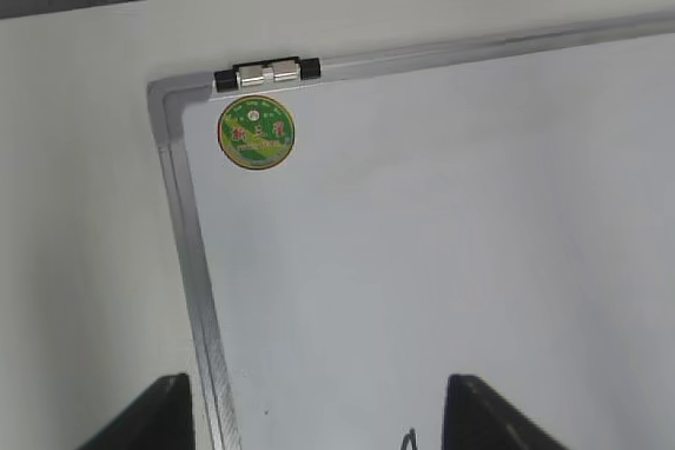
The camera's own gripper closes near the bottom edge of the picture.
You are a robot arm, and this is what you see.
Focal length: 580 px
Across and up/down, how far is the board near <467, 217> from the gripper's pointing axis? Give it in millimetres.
118 millimetres to the right; 44 millimetres down.

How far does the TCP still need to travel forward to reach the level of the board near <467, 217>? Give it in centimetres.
30.6 centimetres.

